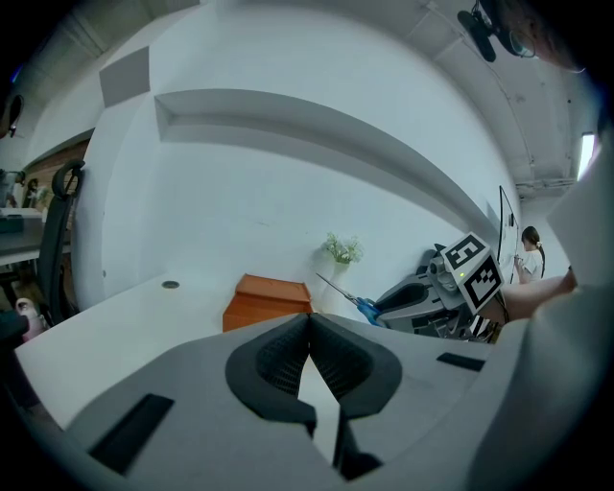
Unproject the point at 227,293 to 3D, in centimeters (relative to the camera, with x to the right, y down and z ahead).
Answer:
(-33.4, 20.8, 54.8)

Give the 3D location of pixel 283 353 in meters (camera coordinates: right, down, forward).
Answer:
(-0.014, 0.066, 0.075)

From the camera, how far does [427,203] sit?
0.742 meters

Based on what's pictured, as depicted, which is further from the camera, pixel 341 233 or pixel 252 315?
pixel 341 233

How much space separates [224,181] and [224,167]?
0.209 ft

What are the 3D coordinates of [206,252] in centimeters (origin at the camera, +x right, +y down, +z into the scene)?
(-41.1, 3.3, 52.3)

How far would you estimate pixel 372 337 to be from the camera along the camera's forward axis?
69mm

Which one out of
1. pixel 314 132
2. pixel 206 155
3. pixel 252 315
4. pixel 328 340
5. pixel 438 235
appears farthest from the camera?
pixel 438 235

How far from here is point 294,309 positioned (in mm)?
473

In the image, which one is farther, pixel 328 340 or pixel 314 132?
pixel 314 132

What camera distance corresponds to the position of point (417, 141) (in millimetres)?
493

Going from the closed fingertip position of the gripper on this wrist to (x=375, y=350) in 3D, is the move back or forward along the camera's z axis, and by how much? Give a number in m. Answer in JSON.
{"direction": "back", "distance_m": 0.053}

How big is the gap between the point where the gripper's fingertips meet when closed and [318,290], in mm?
543

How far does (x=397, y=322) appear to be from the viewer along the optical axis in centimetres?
17.6

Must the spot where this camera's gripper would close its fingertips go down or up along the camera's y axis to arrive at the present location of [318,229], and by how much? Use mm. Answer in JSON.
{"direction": "up", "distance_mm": 117}

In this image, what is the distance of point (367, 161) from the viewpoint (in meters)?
0.633

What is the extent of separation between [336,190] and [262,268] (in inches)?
18.25

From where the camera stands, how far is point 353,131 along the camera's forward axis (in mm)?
511

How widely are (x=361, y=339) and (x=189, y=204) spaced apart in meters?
0.704

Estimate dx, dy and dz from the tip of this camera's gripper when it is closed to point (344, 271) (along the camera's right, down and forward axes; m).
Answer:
(0.133, 0.050, 0.418)

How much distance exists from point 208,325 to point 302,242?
1.441 feet

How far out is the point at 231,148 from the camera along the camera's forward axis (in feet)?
1.661

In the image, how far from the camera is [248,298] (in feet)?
1.427

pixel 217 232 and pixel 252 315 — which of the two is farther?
pixel 217 232

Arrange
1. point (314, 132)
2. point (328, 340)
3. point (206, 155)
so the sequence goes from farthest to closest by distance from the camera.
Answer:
point (314, 132) > point (206, 155) > point (328, 340)

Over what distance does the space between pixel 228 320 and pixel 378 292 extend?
695 millimetres

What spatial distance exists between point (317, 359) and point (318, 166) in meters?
0.656
